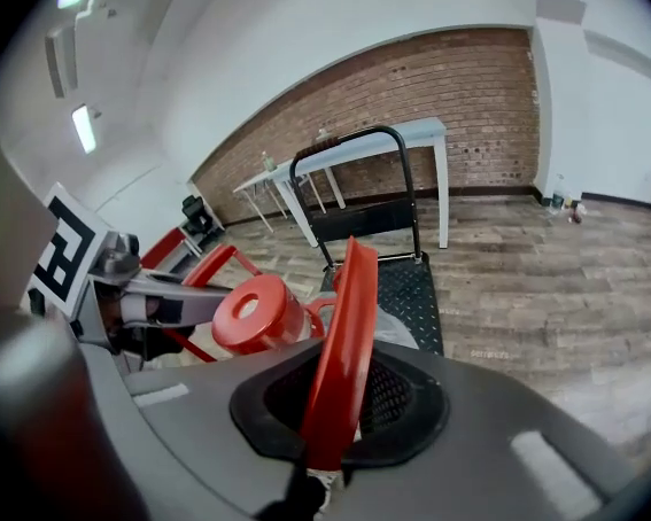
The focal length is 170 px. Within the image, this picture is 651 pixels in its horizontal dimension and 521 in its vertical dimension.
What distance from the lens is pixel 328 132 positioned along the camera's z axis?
1.446 meters

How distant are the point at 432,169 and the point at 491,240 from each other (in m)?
0.825

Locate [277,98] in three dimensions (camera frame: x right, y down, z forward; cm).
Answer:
(-51.9, -159.4, 129.5)

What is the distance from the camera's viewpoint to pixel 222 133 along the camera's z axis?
5.973ft

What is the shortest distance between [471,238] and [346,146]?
3.448 feet

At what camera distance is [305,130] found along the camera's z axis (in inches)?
59.91

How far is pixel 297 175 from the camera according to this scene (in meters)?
1.088

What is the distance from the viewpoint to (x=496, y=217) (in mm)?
924

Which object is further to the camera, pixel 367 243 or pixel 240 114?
pixel 240 114

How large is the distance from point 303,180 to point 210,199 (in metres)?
2.914

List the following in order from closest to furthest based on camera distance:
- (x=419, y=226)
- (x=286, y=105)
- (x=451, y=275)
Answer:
1. (x=451, y=275)
2. (x=419, y=226)
3. (x=286, y=105)

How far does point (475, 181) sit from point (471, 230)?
583 mm

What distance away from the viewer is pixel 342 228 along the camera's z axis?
79.3 cm

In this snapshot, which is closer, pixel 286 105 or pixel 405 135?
pixel 405 135

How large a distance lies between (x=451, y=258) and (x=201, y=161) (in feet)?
12.148

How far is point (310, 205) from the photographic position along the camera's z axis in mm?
2256

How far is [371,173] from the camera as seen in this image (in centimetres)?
157.0

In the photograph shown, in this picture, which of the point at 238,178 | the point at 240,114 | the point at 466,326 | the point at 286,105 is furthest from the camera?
the point at 238,178

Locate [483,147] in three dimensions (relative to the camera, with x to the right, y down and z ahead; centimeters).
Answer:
(125.7, -91.2, 88.8)

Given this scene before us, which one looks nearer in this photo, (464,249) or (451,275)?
(451,275)

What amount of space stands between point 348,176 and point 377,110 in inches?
28.07

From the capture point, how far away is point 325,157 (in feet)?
2.985

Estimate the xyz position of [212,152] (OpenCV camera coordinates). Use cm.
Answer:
(-177.3, -163.8, 216.3)
